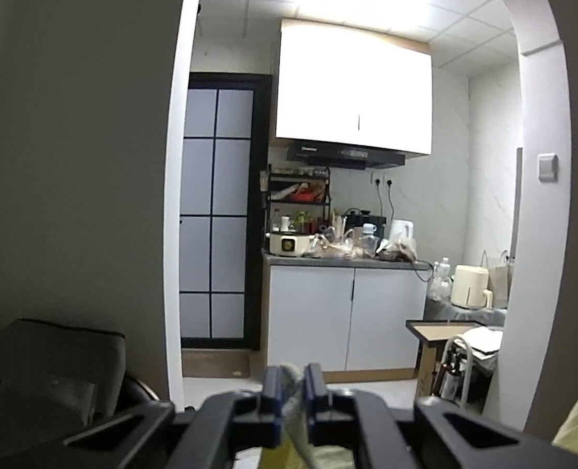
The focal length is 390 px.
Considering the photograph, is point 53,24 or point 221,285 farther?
point 221,285

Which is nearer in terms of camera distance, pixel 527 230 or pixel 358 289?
pixel 527 230

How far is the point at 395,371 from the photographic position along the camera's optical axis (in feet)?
7.289

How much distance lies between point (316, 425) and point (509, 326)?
139.3cm

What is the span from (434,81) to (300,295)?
1875 millimetres

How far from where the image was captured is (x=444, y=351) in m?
1.417

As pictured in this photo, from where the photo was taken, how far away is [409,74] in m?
2.149

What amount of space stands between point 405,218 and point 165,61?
215.4 centimetres

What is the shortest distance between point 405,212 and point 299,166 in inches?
31.97

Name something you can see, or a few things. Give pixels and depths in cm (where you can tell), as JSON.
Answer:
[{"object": "door", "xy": [217, 209], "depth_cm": 252.8}, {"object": "cabinets", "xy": [345, 318], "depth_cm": 214.6}, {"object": "range hood", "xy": [345, 156], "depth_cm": 222.4}, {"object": "kettle", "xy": [402, 230], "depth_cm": 230.3}, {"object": "walls", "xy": [62, 153], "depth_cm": 73.9}, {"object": "arch", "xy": [175, 230]}]

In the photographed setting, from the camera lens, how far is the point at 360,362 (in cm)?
219.2

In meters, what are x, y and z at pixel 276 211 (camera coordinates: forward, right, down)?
(2.448, -0.079, -0.149)

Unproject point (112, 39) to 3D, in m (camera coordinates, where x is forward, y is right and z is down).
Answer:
(0.736, -0.404, -0.468)

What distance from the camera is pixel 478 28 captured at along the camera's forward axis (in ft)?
5.872

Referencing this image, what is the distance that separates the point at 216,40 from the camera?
7.818 feet

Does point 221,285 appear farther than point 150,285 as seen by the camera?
Yes

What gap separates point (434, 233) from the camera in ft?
8.648

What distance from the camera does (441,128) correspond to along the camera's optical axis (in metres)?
2.593
